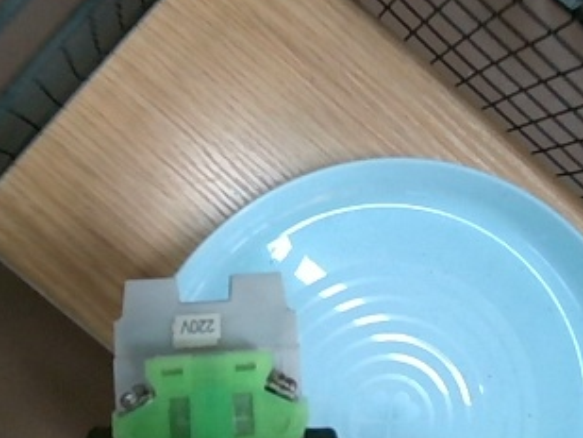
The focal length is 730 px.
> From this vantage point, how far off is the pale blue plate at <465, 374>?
About 26.8 cm.
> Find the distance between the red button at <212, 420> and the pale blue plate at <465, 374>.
About 15.2 cm.
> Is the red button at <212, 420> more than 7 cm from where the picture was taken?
Yes.
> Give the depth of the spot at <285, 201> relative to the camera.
About 24.5 cm.
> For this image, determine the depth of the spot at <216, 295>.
About 24.4 cm.
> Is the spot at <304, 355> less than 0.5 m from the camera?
Yes.
